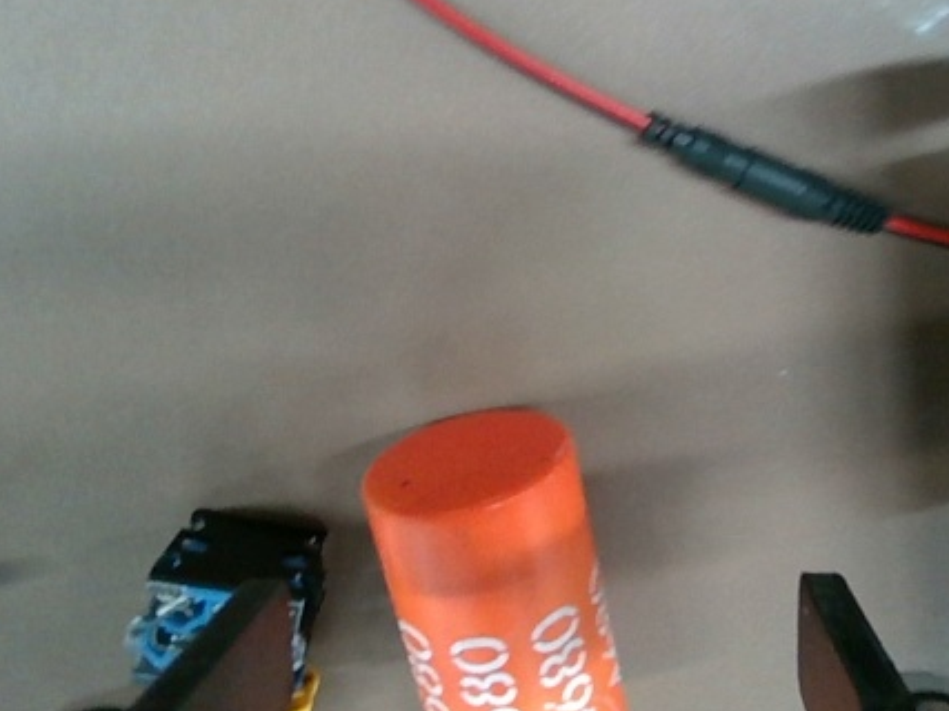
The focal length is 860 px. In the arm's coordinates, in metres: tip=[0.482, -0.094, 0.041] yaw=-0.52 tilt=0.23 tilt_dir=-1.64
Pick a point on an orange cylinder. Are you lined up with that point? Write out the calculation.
Orange cylinder: pixel (476, 509)
Going straight down, the gripper lands at: (547, 551)
Offset right in the picture ≈ -0.014 m
Offset up in the picture ≈ 0.012 m
Picture right, in the arm's axes = (cos(yaw), sin(yaw)) = (cos(-0.52), sin(-0.52)) = (0.868, -0.497)
Picture up, in the arm's axes = (-sin(yaw), cos(yaw)) = (0.497, 0.868)
Move = offset right × picture right + offset up × picture up = -0.014 × (0.868, -0.497) + 0.012 × (0.497, 0.868) = (-0.006, 0.017) m
Goal = tip + move = (0.482, -0.094) + (-0.006, 0.017) = (0.476, -0.077) m
Length of the move = √((-0.006)² + 0.017²) = 0.018 m
Lined up (within 0.02 m)? 0.018 < 0.02, so yes
